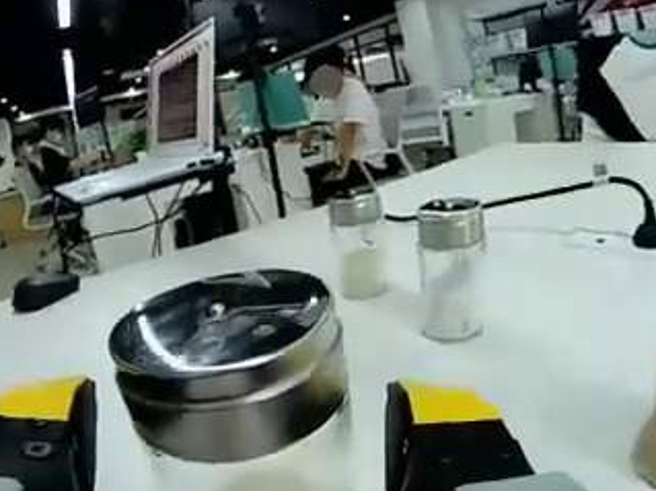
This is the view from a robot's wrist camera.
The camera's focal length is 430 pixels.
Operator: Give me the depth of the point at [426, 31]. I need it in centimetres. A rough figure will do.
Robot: 544 centimetres
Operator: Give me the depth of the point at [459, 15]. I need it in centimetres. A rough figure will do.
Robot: 528 centimetres
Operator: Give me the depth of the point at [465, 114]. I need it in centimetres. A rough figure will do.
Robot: 316 centimetres
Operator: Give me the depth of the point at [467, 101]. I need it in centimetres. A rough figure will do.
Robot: 325 centimetres
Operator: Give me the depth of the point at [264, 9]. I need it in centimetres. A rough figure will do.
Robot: 184 centimetres
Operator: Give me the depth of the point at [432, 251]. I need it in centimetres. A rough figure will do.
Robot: 27 centimetres
